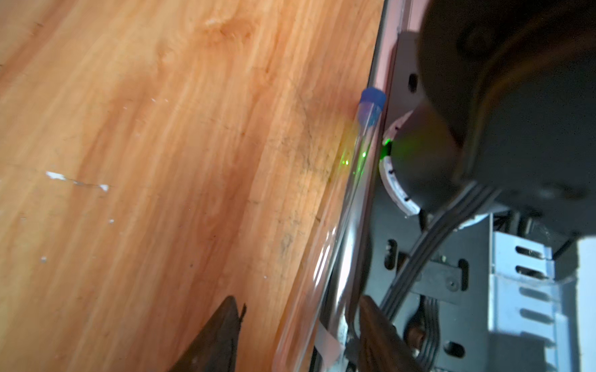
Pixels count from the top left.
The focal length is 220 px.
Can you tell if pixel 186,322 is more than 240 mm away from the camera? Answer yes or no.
no
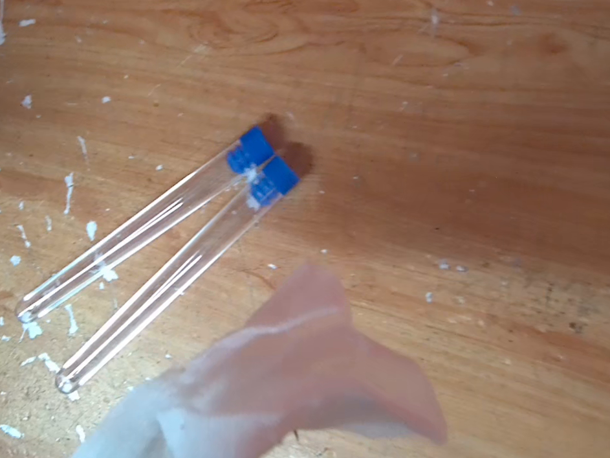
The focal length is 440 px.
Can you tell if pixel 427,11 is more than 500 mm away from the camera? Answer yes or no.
no
